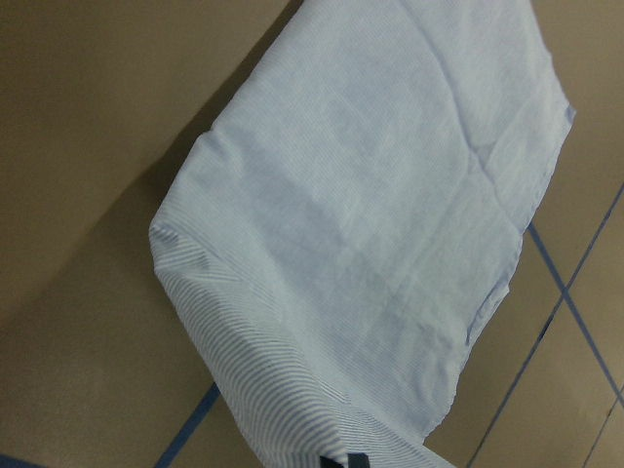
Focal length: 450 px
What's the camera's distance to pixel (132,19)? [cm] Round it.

About 23cm

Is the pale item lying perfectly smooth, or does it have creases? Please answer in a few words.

It has creases.

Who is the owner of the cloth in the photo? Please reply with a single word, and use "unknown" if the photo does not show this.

Unknown

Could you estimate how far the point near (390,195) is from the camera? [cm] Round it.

About 37cm

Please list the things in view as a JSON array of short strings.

["pale cloth", "tiled surface"]

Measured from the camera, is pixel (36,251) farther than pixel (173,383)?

No

